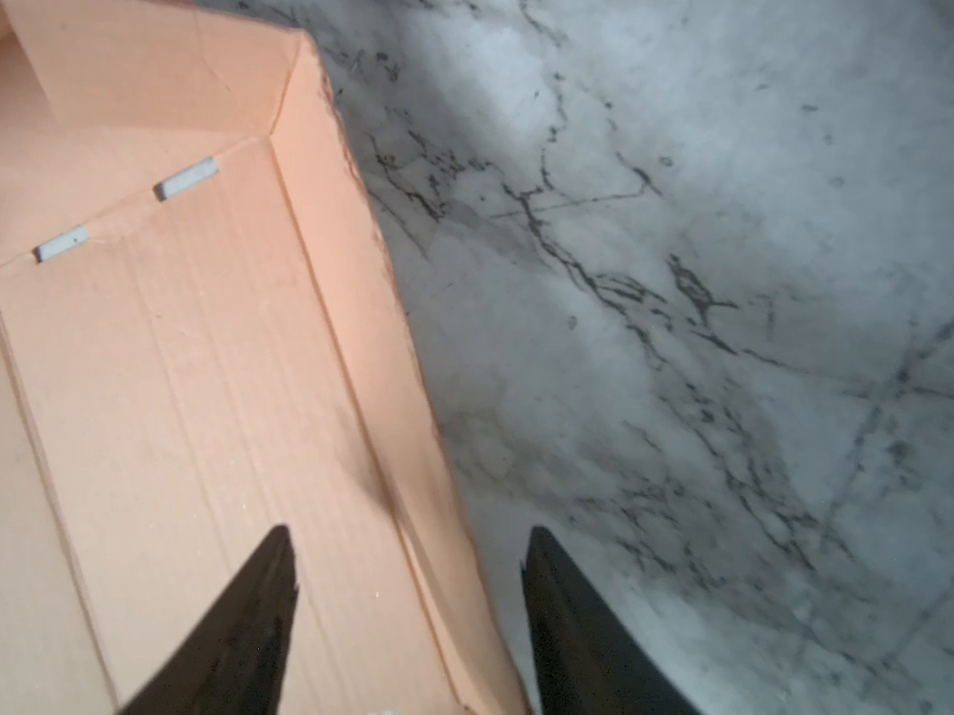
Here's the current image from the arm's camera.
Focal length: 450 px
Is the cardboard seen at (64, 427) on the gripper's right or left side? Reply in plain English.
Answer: For alignment with the cardboard seen at (64, 427), the direction of travel is left.
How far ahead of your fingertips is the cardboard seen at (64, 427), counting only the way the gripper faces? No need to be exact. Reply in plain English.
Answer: Projected onto the approach axis, the distance from the fingertips to the cardboard seen at (64, 427) comes to 0.04 metres.
